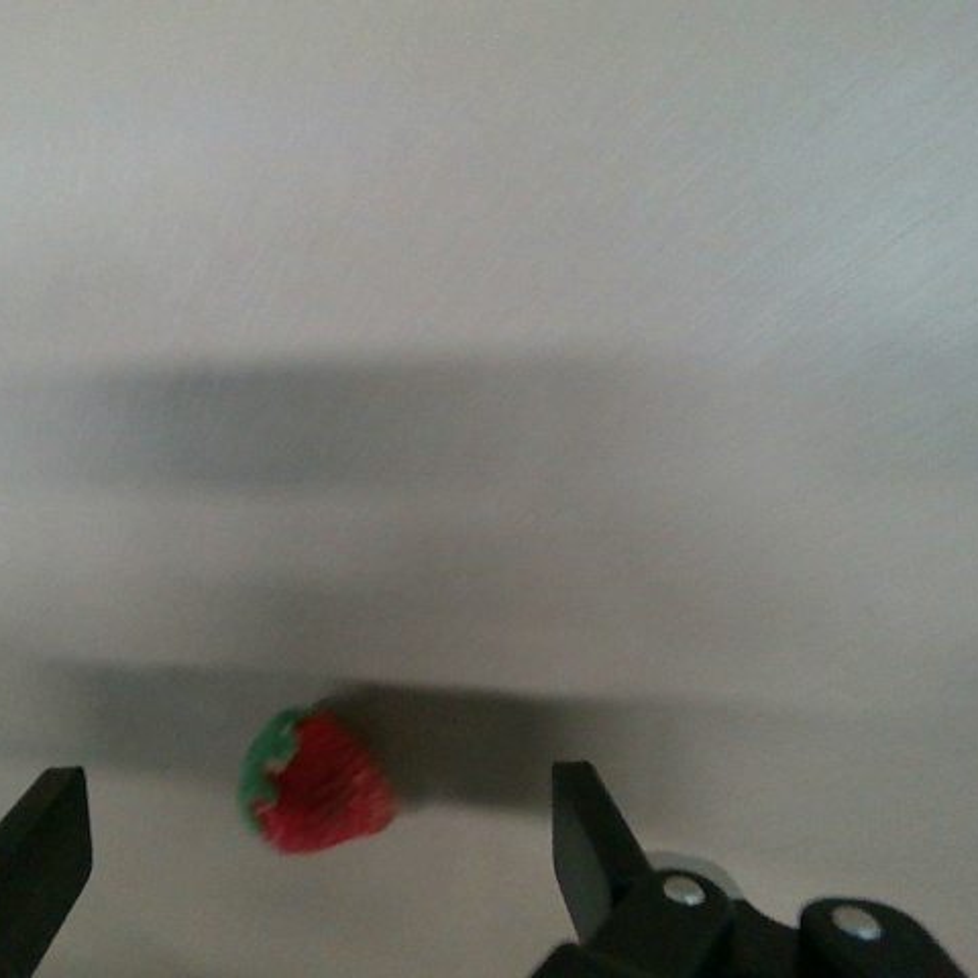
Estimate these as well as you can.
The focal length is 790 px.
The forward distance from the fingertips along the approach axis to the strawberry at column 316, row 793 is 2.0 cm.
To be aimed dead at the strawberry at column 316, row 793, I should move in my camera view down.
